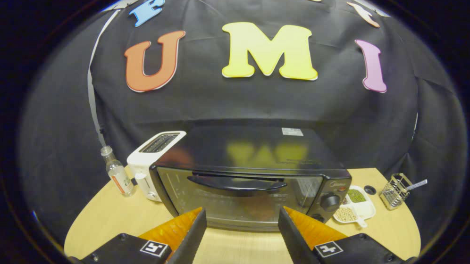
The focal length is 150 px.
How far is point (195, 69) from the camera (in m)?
0.481
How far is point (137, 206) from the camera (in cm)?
36.1
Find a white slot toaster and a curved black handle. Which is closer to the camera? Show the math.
White slot toaster: at (149, 152), depth ≈ 35.0 cm
Curved black handle: at (235, 184), depth ≈ 20.4 cm
Compare the depths: 20.4 < 35.0
Closer to the camera: curved black handle
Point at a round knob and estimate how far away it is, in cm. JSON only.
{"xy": [329, 200], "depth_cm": 20.8}
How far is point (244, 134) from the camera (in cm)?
35.9
